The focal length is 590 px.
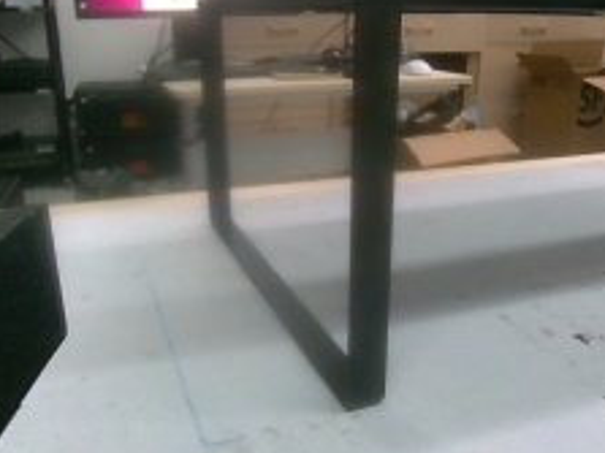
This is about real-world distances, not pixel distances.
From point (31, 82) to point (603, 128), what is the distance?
92.27 inches

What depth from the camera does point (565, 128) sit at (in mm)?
2212

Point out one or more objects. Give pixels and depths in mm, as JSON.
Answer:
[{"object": "black rack", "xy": [375, 150], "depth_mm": 182}]

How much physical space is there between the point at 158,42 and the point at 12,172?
3.124 feet

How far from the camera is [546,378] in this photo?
23.5cm

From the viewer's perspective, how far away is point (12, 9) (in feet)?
8.226

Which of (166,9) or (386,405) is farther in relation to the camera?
(166,9)

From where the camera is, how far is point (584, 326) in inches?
10.75

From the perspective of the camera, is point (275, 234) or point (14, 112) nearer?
point (275, 234)

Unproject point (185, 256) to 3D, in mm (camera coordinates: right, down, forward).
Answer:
(-68, 17, 342)

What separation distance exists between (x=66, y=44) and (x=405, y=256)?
2.908 m

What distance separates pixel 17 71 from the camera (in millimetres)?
2542

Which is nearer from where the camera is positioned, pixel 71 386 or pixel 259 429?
pixel 259 429

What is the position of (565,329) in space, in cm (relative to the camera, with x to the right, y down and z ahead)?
(11.9, 4.7, 27.1)

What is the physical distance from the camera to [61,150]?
8.793 feet

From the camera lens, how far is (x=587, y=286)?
31.3 centimetres

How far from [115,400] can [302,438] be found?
0.072m

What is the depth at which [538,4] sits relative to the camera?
0.637ft
